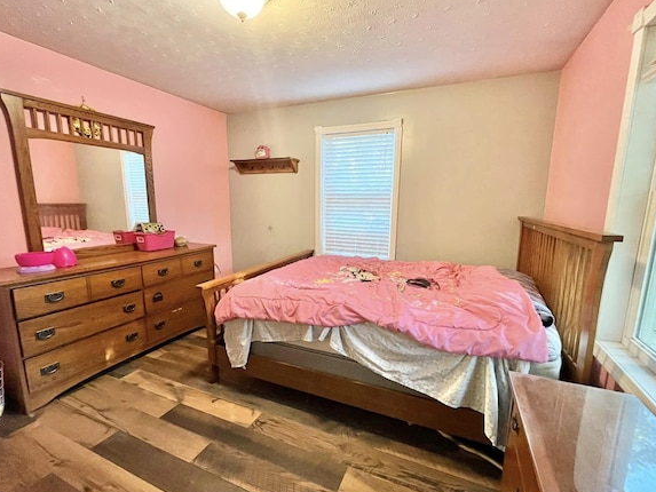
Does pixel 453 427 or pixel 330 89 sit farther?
pixel 330 89

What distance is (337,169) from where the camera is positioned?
10.5 ft

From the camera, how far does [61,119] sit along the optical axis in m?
2.23

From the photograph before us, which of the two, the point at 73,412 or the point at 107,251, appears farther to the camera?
the point at 107,251

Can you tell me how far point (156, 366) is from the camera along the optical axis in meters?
2.32

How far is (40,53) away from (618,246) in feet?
12.0

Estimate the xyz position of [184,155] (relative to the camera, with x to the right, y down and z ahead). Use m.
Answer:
(-1.51, -0.96, 3.21)

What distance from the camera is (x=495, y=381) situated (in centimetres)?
131

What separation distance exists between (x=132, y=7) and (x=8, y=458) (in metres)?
2.41

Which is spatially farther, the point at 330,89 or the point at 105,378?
the point at 330,89

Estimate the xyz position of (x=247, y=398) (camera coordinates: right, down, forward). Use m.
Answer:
(-0.52, 1.00, 1.93)

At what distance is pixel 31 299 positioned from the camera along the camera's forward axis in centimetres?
176

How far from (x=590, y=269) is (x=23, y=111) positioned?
3.42 m

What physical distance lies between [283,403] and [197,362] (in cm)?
90

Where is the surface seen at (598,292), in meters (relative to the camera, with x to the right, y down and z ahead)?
(1.18, 0.20, 1.27)

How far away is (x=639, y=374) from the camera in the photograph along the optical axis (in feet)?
3.74

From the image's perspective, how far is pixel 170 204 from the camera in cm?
309

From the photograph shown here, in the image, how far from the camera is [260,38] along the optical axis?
1972 mm

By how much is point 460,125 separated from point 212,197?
9.02 feet

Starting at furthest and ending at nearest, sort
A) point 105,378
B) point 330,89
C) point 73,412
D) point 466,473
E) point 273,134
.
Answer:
point 273,134, point 330,89, point 105,378, point 73,412, point 466,473

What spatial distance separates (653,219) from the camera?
1.26 metres

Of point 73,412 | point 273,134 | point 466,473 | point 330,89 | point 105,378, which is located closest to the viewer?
point 466,473

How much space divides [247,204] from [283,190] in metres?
0.53
